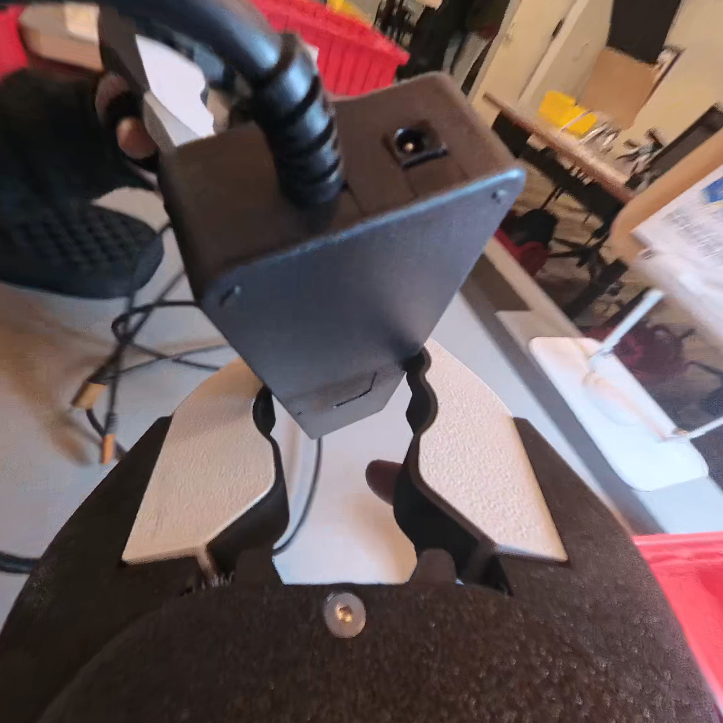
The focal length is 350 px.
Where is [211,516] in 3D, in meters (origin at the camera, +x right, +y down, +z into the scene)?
(-0.029, 0.030, 0.065)

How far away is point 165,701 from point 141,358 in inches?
11.93

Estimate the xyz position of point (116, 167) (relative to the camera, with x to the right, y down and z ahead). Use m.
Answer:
(-0.189, -0.149, 0.263)

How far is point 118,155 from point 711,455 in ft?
8.19

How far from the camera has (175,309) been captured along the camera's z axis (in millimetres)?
335

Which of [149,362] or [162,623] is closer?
[162,623]

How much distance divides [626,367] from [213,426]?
189.8 cm

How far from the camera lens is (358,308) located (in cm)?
6.9

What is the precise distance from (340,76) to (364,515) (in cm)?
89.4

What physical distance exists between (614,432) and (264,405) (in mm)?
488

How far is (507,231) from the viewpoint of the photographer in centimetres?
215.3

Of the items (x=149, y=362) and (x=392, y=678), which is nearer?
(x=392, y=678)

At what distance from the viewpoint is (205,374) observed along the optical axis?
0.30 meters

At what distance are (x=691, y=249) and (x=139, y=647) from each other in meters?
0.52

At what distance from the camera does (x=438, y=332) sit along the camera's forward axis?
1.495 feet

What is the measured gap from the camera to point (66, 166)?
10.20 inches

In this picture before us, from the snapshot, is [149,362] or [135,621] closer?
[135,621]

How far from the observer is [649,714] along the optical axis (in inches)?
1.74

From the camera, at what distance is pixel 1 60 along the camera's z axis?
0.48m

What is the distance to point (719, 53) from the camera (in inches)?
133.09

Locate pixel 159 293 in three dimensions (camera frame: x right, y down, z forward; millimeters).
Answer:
(-203, -68, 340)
